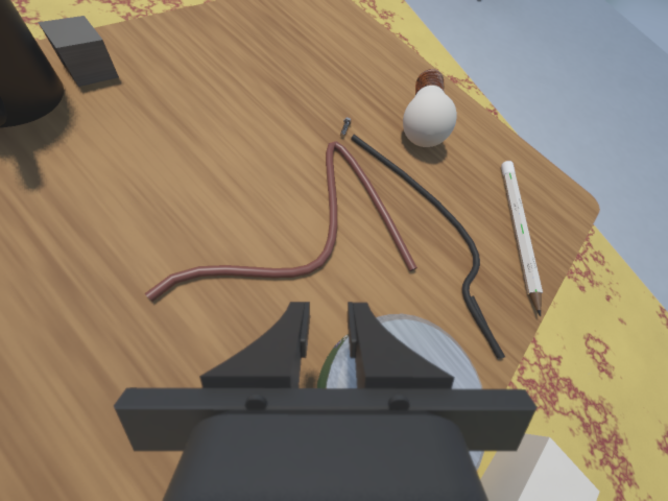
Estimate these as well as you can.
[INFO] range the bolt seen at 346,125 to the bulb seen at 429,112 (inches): 2.7
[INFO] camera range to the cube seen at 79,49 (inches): 7.8
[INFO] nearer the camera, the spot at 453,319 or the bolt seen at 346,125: spot at 453,319
